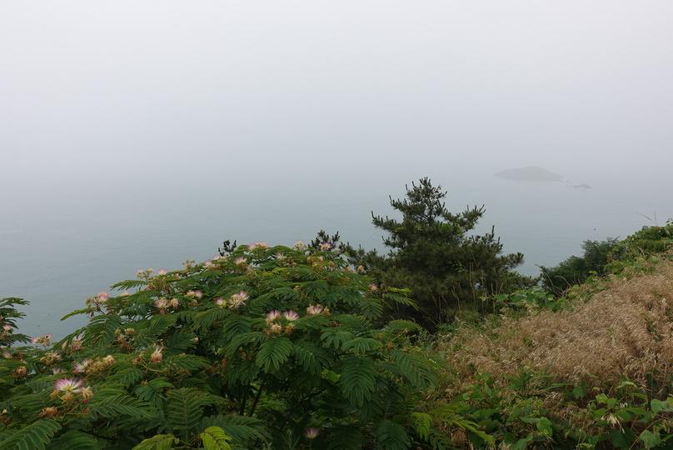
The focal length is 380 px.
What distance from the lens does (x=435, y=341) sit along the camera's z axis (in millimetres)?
7008

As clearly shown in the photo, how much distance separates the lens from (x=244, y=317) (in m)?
2.66

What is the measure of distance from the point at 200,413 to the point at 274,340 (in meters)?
0.57

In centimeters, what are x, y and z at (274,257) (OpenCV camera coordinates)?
(-68, 36, 410)

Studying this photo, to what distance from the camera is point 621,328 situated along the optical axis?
12.7 feet

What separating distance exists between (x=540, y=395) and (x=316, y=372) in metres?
2.52

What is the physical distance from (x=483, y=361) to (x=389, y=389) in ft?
6.66

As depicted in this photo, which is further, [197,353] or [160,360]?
[197,353]

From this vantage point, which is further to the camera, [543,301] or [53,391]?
[543,301]

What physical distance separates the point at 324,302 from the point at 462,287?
9791mm

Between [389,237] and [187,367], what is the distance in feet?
39.7

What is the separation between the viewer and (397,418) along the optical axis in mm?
2850

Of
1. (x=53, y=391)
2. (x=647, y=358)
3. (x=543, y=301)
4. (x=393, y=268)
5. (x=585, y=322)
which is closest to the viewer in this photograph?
(x=53, y=391)

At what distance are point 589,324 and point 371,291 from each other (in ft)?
9.68

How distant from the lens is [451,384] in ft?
13.6

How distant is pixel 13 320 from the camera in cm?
478

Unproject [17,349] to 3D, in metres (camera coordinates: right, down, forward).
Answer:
(-2.78, 1.09, 3.29)

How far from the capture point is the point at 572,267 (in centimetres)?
1082

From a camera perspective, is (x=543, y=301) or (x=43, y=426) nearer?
(x=43, y=426)

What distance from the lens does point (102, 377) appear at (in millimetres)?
2037

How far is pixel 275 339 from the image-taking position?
2.37 metres

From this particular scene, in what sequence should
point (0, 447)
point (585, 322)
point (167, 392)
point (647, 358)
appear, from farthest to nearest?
1. point (585, 322)
2. point (647, 358)
3. point (167, 392)
4. point (0, 447)

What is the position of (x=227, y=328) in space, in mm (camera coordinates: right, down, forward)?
(-763, 728, 2643)
